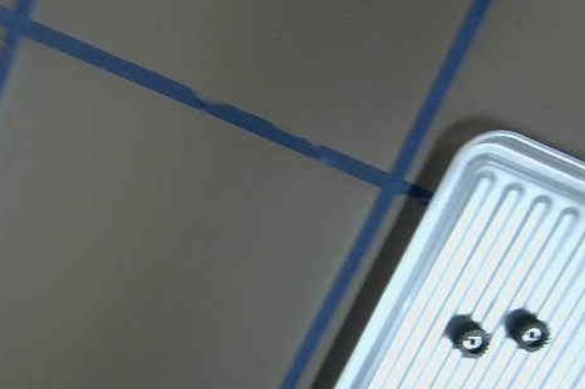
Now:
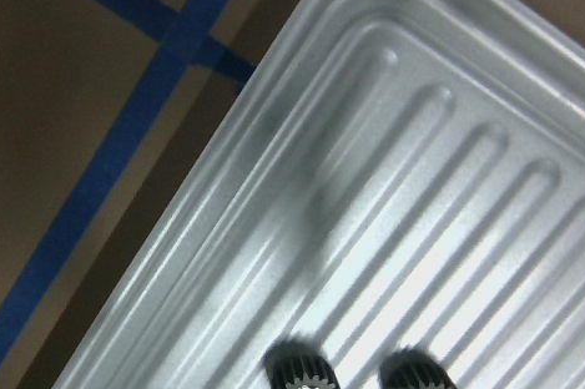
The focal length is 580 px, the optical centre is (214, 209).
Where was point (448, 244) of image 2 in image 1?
[530, 255]
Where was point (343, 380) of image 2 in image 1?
[488, 330]
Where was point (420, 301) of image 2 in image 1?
[521, 284]
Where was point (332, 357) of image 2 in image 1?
[480, 320]
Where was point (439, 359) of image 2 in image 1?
[534, 312]
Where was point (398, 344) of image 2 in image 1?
[513, 307]
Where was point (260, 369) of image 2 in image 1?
[445, 332]
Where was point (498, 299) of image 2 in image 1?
[559, 277]
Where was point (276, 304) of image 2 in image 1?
[449, 299]
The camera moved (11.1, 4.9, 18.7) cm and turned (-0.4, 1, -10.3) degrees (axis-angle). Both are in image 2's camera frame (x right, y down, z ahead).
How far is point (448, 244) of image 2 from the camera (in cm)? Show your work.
Same point in image 1: (530, 255)
Lens distortion: small
Without the rotation = (530, 255) rotated by (0.4, -1, 10.3) degrees = (504, 305)
Shift in y = 305 - 244 = 61 px
Pixels from centre = 305 - 209 = 96 px
Depth = (focal length · move down - pixels from centre · move ahead) / shift = (580 · 4.9 - 96 · 18.7) / 61 = (2842 - 1795.2) / 61 = 1046.8 / 61 = 17.2 cm
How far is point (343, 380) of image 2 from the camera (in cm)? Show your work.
Same point in image 1: (488, 330)
Lens distortion: small
Without the rotation = (488, 330) rotated by (0.4, -1, 10.3) degrees = (450, 371)
Shift in x = 450 - 343 = 107 px
Pixels from centre = 450 - 214 = 236 px
Depth = (focal length · move right - pixels from centre · move ahead) / shift = (580 · 11.1 - 236 · 18.7) / 107 = (6438 - 4413.2) / 107 = 2024.8 / 107 = 18.9 cm
